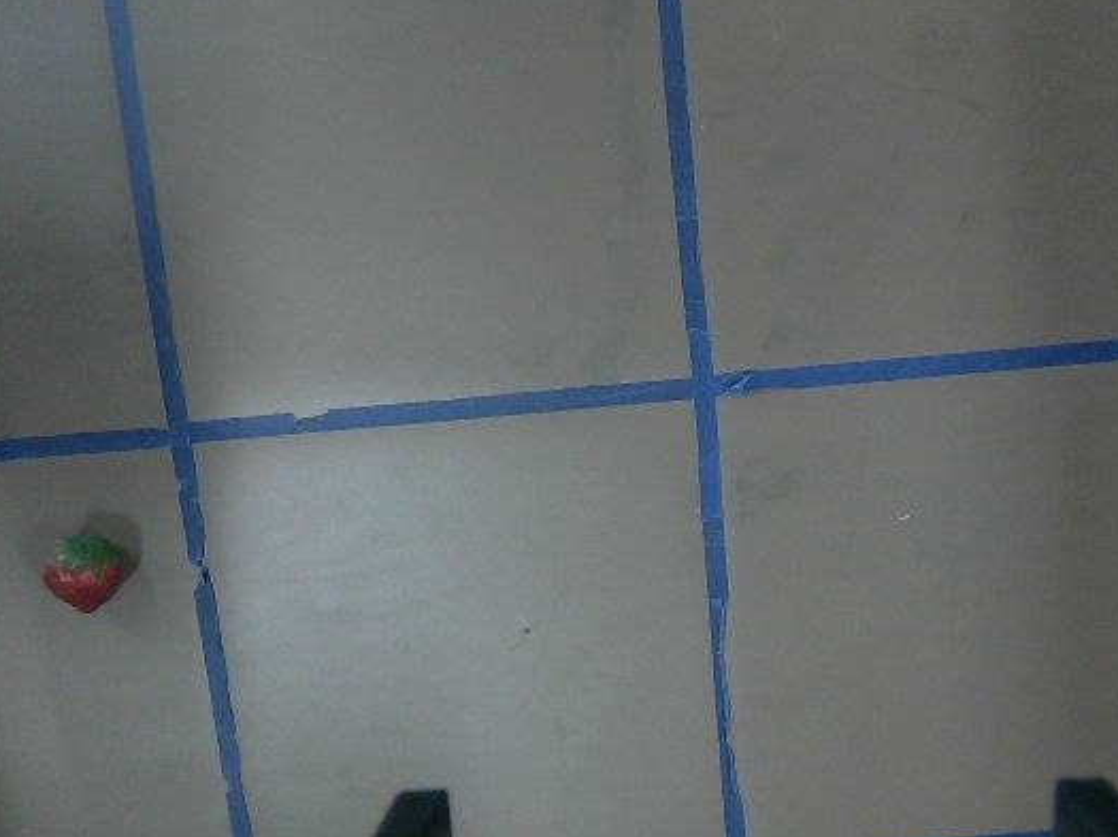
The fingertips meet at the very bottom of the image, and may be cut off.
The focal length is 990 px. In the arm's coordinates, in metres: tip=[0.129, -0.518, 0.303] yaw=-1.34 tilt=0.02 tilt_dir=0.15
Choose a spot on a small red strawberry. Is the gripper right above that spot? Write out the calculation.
Small red strawberry: at (84, 576)
Where the gripper would land: (703, 521)
Gap right in the picture ≈ -0.277 m
Gap up in the picture ≈ -0.015 m
Picture right, in the arm's axes = (cos(yaw), sin(yaw)) = (cos(-1.34), sin(-1.34)) = (0.229, -0.973)
Picture up, in the arm's axes = (-sin(yaw), cos(yaw)) = (0.973, 0.229)
Move = gap right × picture right + gap up × picture up = -0.277 × (0.229, -0.973) + (-0.015) × (0.973, 0.229) = (-0.078, 0.266) m
New position = tip + move = (0.129, -0.518) + (-0.078, 0.266) = (0.051, -0.252) m
Length of the move = √((-0.078)² + 0.266²) = 0.277 m
Lined up (within 0.02 m)? 0.277 ≥ 0.02, so no
